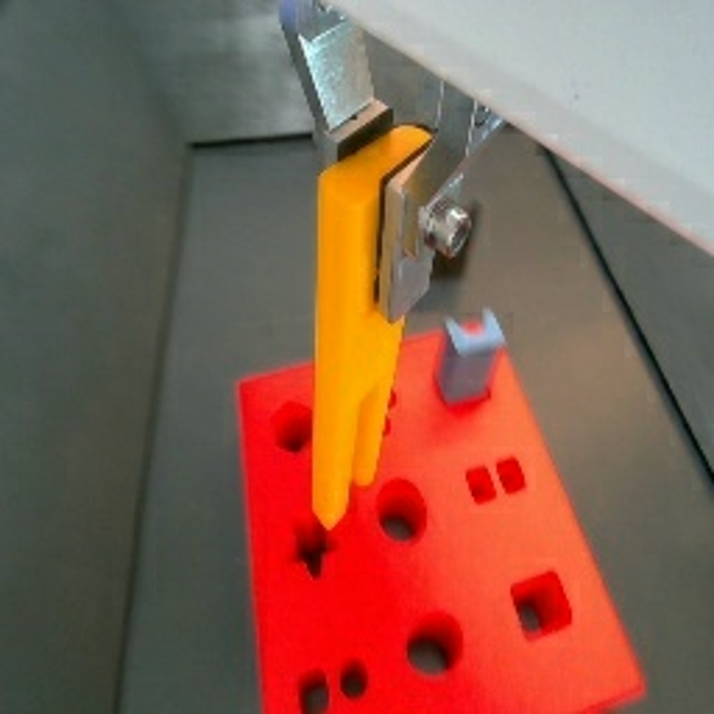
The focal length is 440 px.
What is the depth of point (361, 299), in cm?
14.2
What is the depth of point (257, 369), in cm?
43.1
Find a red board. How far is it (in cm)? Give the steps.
Position in the image: (464, 578)
Endpoints: (252, 544), (572, 518)
Size in the image = sqrt((572 - 252)^2 + (544 - 518)^2) = 321 px
Real size: about 22.8 cm
Distance from the camera = focal length * real size / size in the image = 440 * 22.8 / 321 = 31.3 cm
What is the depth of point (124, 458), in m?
0.362
